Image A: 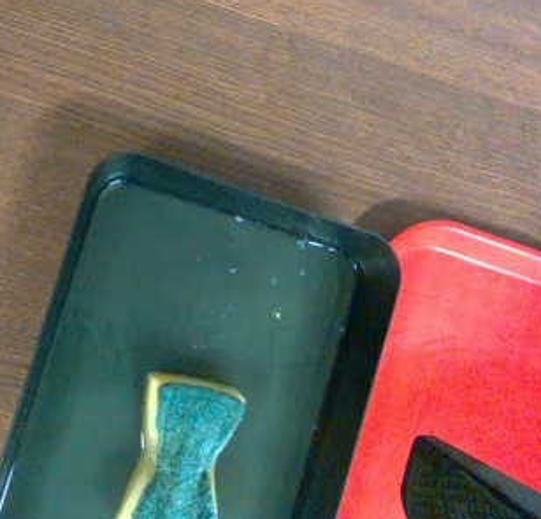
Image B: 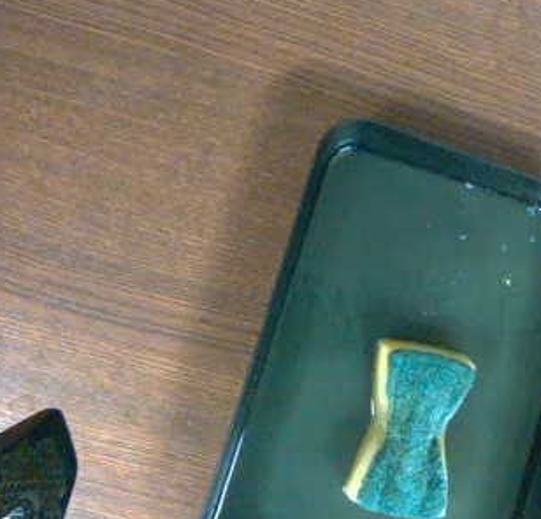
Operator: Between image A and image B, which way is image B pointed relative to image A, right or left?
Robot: left
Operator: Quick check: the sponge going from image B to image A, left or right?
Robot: left
